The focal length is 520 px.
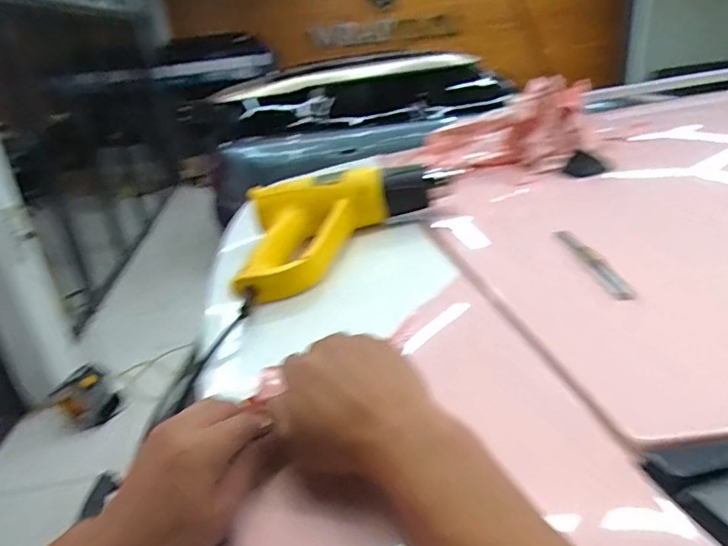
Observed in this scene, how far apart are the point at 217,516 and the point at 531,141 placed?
62.7cm

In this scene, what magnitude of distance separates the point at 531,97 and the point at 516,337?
48.1cm

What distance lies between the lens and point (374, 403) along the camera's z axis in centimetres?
30.5

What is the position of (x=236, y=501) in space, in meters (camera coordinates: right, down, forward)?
(-0.081, 0.146, 0.329)

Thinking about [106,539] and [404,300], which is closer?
[106,539]

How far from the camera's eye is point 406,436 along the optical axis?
0.288 m

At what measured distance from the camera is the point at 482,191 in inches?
26.60

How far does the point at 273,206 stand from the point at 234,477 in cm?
36.8

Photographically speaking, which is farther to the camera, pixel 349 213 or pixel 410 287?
pixel 349 213

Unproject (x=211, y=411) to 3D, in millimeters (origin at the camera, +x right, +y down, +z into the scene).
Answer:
(-103, 93, 348)

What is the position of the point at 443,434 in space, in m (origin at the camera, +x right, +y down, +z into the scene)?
(0.044, 0.089, 0.284)

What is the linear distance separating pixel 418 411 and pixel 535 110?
599 mm

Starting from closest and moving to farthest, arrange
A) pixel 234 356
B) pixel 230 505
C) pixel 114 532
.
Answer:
pixel 114 532 < pixel 230 505 < pixel 234 356

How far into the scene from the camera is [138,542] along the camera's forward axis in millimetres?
291

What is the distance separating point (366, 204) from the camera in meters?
0.629

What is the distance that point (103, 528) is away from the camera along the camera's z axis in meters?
0.299

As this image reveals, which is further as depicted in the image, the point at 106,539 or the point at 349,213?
the point at 349,213

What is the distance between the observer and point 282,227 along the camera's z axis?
0.609 m

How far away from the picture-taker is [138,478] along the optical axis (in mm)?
298

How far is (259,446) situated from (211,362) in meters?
0.162

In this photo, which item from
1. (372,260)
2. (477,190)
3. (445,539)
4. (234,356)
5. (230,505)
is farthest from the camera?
(477,190)

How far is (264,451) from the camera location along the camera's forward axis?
0.346 metres

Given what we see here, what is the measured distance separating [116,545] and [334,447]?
133 millimetres
